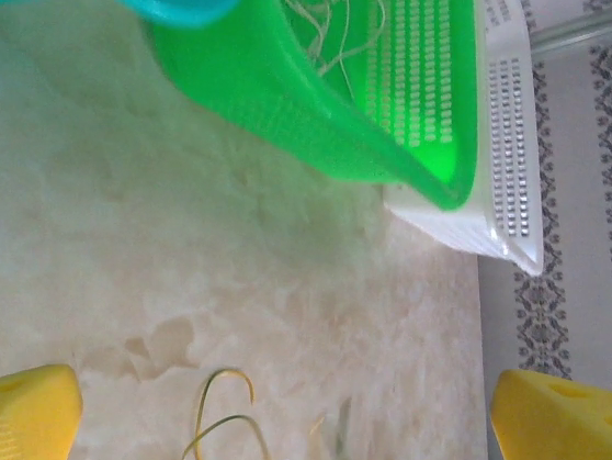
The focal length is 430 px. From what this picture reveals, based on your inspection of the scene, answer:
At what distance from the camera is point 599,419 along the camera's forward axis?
71mm

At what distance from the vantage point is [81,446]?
170 millimetres

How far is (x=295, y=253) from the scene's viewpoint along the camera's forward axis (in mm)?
302

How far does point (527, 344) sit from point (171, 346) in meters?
0.661

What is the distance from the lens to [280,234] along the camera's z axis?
28.9cm

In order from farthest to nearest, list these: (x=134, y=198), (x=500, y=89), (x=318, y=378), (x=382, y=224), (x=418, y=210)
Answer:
(x=500, y=89) > (x=382, y=224) > (x=418, y=210) > (x=318, y=378) > (x=134, y=198)

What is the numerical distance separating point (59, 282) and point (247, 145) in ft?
0.461

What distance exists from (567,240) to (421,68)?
1.586ft

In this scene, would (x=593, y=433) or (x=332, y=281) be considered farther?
(x=332, y=281)

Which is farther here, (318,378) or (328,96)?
(318,378)

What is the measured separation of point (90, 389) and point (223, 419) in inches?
3.27

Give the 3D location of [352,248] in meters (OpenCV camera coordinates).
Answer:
(0.039, 0.016, 0.368)

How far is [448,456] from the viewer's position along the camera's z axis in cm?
51.2

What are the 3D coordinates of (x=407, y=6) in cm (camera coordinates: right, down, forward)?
(8.8, -19.5, 37.9)

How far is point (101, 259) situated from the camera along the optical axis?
18.4 centimetres

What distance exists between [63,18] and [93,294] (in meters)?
0.120

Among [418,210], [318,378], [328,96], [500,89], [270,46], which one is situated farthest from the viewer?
[500,89]

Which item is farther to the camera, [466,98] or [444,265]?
[444,265]

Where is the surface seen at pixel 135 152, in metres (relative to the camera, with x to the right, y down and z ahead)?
(-0.082, -0.037, 0.203)

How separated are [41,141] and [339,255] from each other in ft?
0.765

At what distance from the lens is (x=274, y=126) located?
0.770ft

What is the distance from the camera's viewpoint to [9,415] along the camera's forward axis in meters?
0.069

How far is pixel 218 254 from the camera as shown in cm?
24.2
